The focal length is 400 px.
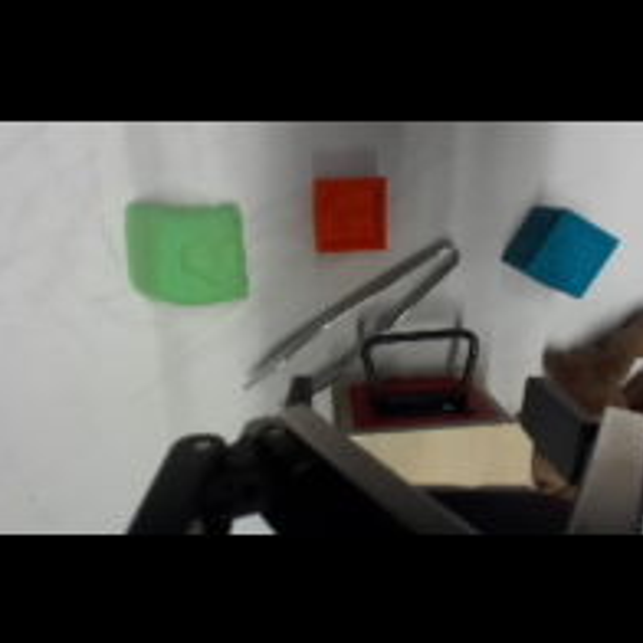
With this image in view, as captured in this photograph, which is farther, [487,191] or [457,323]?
[457,323]

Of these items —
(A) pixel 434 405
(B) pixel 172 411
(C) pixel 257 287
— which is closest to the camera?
(A) pixel 434 405

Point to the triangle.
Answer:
[185, 250]

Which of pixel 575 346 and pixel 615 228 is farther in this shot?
pixel 575 346

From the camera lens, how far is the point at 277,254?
367 mm

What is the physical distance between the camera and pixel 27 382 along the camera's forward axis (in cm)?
39.8

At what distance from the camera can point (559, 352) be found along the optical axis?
1.260 feet

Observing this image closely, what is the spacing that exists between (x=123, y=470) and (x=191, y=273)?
0.794 ft

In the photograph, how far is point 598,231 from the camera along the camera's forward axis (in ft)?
1.073

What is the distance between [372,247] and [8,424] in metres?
0.401

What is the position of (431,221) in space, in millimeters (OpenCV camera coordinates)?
(100, -91, 360)

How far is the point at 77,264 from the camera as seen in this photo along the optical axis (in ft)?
1.209

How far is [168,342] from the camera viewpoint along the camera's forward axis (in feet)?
1.274

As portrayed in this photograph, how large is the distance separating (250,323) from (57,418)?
0.726 ft

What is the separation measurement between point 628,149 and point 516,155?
0.101 m

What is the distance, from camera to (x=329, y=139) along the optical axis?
1.121ft

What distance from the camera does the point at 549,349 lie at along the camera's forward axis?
39.2cm

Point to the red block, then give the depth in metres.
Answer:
[349, 214], 0.311 metres

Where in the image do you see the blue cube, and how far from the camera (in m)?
(559,250), 0.331 m

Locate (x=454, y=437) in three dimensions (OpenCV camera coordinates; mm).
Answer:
(107, 94, 312)
